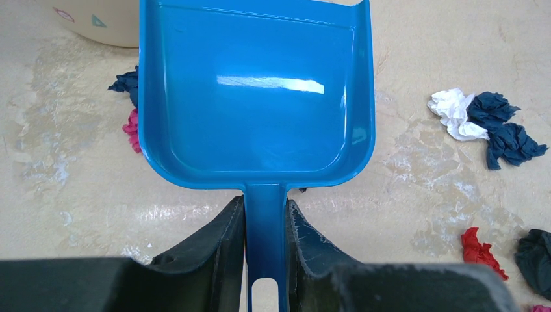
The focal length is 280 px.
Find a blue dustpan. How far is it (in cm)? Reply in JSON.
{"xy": [257, 113], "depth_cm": 15.3}
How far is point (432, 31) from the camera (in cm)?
34.5
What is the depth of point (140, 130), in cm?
12.2
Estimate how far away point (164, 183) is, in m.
0.275
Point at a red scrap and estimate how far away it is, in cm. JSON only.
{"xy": [477, 255], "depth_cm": 26.6}
